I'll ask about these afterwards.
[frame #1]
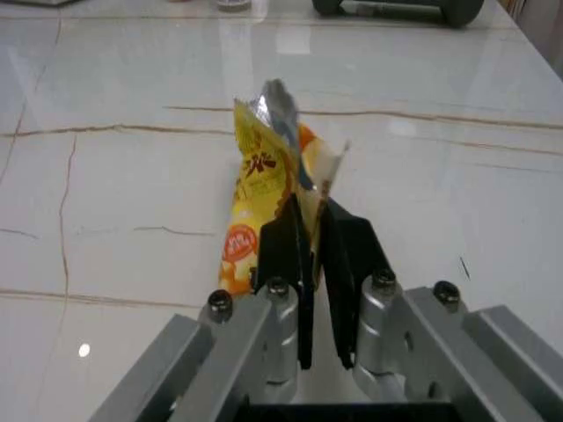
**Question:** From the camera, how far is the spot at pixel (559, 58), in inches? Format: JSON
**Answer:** {"result_in": 43.1}

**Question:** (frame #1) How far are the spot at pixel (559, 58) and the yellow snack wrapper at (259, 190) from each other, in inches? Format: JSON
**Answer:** {"result_in": 60.0}

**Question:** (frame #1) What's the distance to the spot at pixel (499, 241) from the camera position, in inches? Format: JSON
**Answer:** {"result_in": 5.7}

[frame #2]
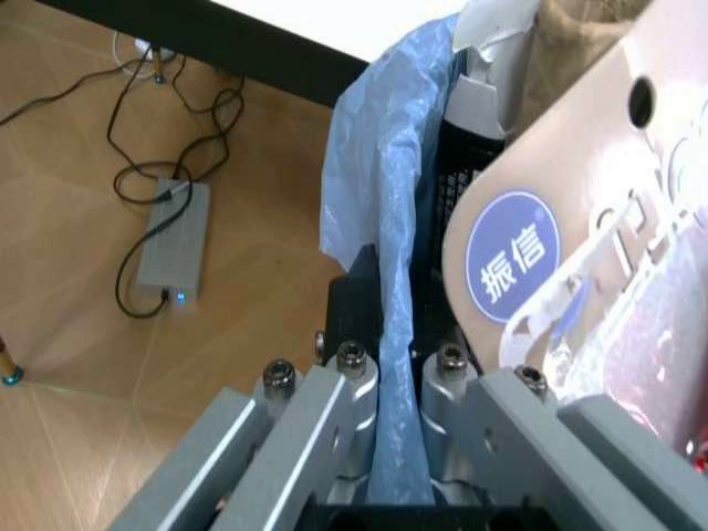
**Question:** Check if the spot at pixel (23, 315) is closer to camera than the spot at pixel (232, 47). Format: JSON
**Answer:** {"result": false}

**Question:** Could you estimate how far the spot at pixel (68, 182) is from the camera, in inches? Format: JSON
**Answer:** {"result_in": 37.3}

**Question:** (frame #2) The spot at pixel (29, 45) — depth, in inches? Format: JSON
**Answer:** {"result_in": 42.1}

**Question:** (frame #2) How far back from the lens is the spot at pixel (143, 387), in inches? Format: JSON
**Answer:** {"result_in": 32.0}

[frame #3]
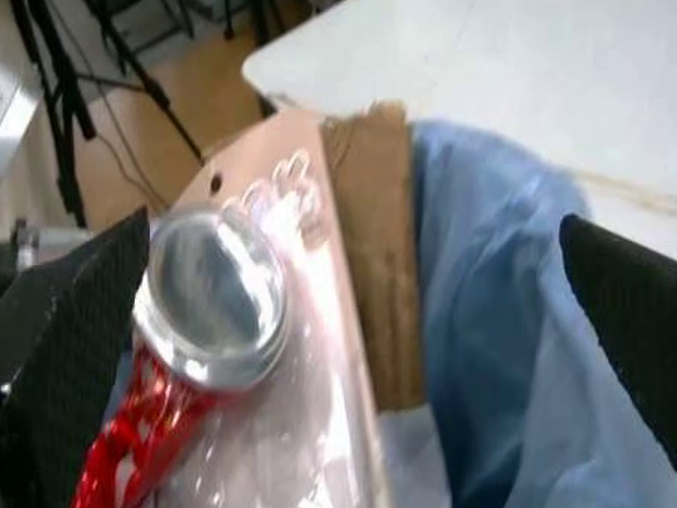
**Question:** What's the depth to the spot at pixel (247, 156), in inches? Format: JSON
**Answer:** {"result_in": 7.9}

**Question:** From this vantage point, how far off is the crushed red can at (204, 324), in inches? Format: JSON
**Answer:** {"result_in": 6.1}

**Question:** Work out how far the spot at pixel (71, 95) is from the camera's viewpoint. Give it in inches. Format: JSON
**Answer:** {"result_in": 39.2}

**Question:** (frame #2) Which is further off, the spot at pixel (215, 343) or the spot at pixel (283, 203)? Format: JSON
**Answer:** {"result": "spot at pixel (283, 203)"}

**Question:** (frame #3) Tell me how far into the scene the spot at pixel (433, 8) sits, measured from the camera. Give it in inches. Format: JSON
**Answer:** {"result_in": 21.0}

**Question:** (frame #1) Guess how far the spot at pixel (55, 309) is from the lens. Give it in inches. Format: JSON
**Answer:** {"result_in": 5.0}

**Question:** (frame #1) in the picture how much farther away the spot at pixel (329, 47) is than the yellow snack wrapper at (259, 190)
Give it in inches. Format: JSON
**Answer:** {"result_in": 7.0}

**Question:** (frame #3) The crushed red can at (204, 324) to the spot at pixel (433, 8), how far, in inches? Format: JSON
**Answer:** {"result_in": 18.3}

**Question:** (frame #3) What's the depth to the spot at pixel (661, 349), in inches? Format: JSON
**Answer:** {"result_in": 3.8}

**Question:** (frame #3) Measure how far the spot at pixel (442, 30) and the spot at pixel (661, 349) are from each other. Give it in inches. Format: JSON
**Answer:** {"result_in": 17.8}

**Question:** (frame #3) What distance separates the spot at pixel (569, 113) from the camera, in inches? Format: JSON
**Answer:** {"result_in": 15.2}

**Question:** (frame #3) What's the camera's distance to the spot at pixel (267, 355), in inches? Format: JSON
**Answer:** {"result_in": 5.9}

